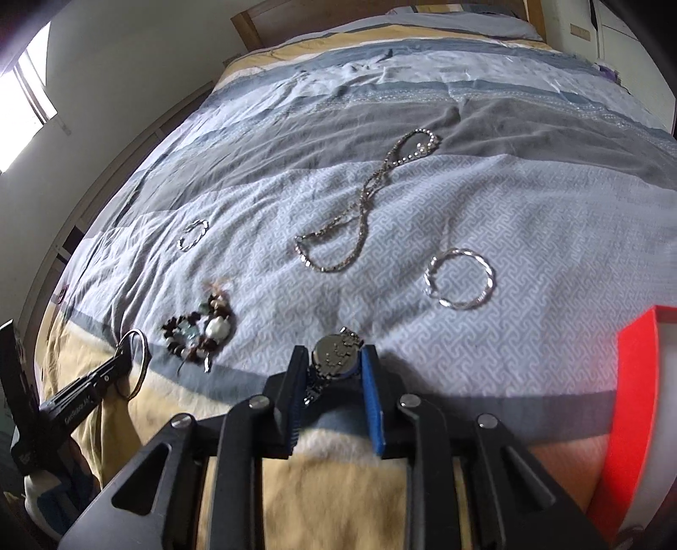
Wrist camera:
Does the camera see the spot at column 503, row 385 from a shorter distance than the spot at column 149, row 304? (Y/N)
Y.
Identify the one closer to the camera: the spot at column 532, row 325 or the spot at column 364, row 264. Tell me briefly.
It looks like the spot at column 532, row 325 is nearer.
Is the separation between the spot at column 490, row 202 and the camera under 6 cm? (Y/N)
N.
